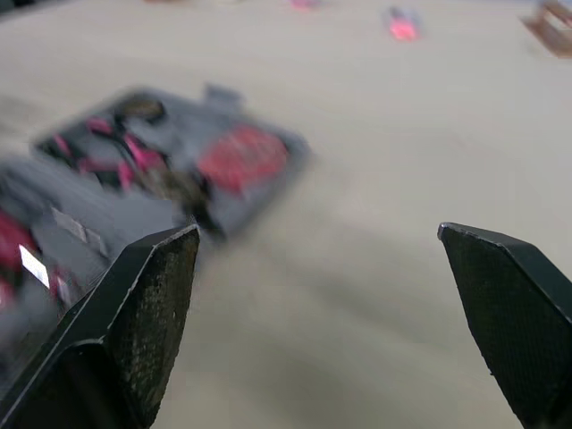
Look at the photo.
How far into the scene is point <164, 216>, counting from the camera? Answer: Depth: 21.9 cm.
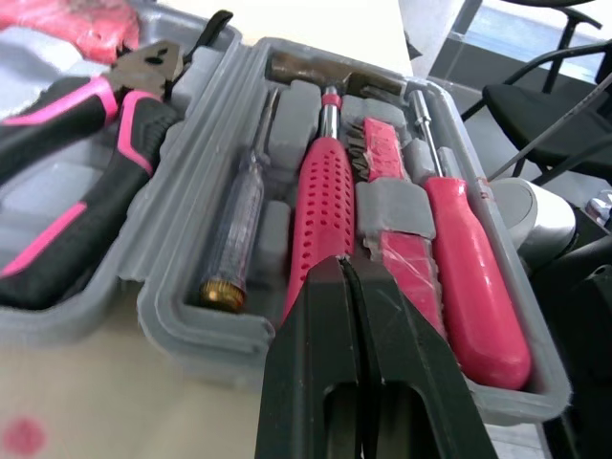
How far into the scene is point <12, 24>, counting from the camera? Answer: Depth: 15.7 cm.
